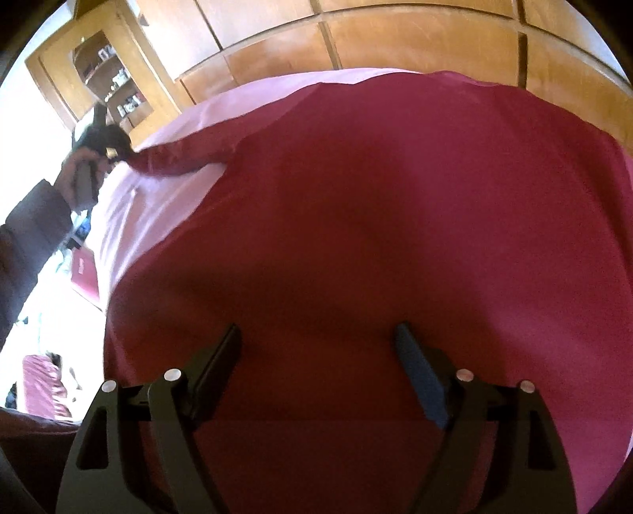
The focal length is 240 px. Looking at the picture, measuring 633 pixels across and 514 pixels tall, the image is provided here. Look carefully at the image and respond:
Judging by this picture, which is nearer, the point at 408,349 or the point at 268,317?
the point at 408,349

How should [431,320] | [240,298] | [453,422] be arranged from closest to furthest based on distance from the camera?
[453,422] < [431,320] < [240,298]

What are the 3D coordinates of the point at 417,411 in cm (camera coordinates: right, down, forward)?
(4.5, 6.4, 8.4)

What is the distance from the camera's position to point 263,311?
126mm

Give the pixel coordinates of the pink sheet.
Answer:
(158, 185)

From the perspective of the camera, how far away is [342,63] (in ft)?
1.363

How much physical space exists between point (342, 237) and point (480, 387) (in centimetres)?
10.5

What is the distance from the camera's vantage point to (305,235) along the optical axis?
0.467 ft

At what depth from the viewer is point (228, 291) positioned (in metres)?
0.133

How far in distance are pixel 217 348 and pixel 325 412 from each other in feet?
0.180

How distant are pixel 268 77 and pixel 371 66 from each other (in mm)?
338

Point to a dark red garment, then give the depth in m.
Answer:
(376, 221), 0.140 m

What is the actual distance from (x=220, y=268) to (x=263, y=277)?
0.096ft

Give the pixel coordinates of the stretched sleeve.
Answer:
(178,157)

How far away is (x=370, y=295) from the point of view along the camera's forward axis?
0.118 meters

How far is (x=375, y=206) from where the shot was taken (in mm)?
145

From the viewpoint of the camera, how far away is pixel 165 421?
0.048m

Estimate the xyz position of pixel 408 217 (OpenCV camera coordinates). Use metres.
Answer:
(0.056, -0.027, 0.135)

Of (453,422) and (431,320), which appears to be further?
(431,320)

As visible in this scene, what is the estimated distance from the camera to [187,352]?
11.8 cm
